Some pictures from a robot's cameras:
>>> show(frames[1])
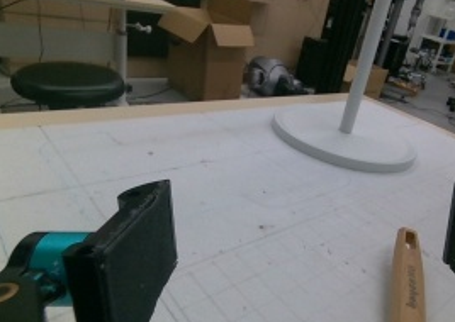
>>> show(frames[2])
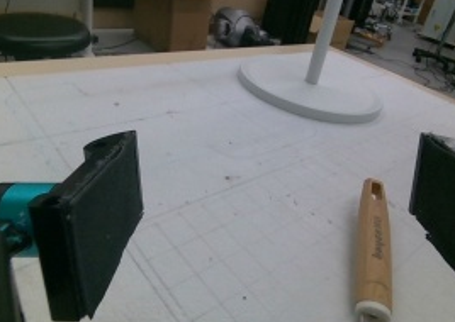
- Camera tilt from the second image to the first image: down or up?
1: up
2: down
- 1
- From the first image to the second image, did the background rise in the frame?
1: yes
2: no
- 1
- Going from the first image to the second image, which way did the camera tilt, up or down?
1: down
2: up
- 1
